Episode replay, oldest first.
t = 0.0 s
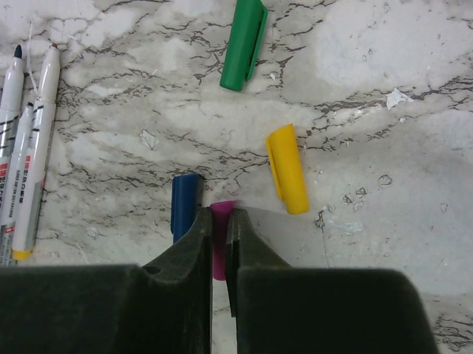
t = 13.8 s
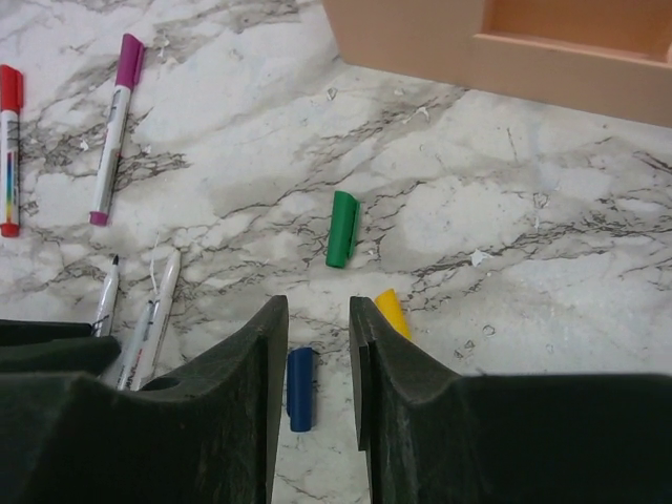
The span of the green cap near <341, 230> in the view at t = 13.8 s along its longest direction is 41 millimeters.
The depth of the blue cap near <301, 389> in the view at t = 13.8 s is 210 millimeters.
